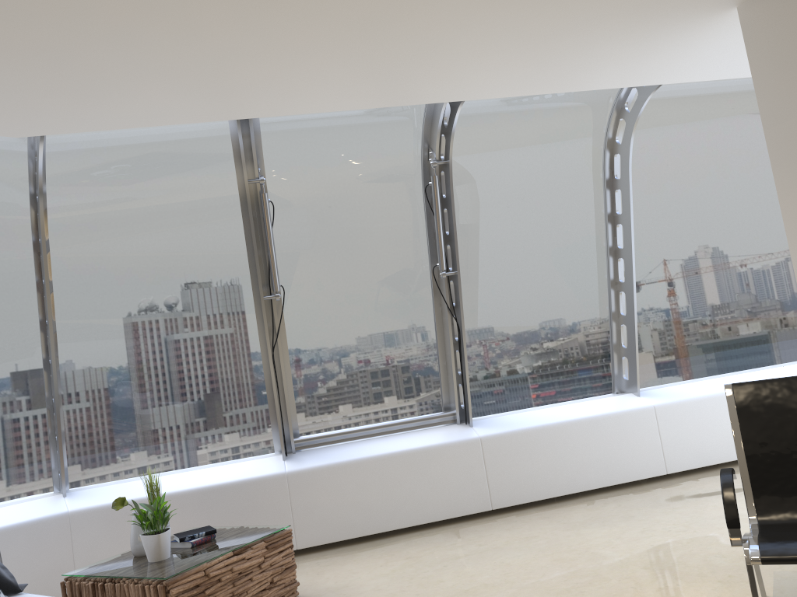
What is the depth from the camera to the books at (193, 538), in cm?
416.4
